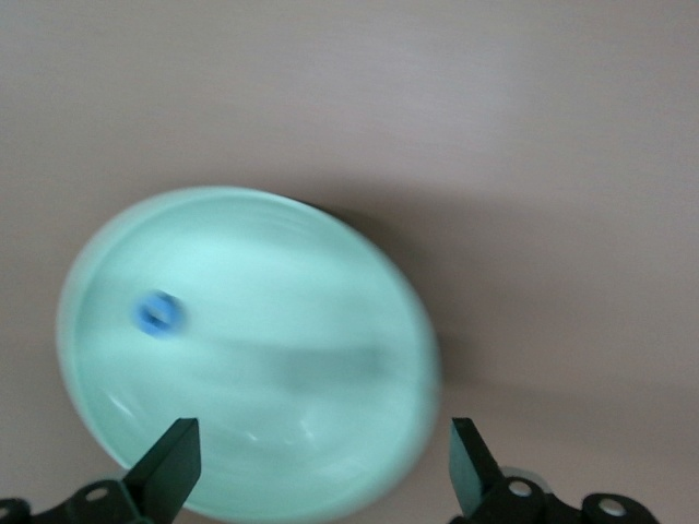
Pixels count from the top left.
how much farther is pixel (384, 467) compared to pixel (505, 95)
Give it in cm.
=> Looks like 4.2 centimeters.
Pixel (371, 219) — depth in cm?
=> Approximately 21.8 centimeters.
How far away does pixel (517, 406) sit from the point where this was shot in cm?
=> Roughly 24.1 centimeters.
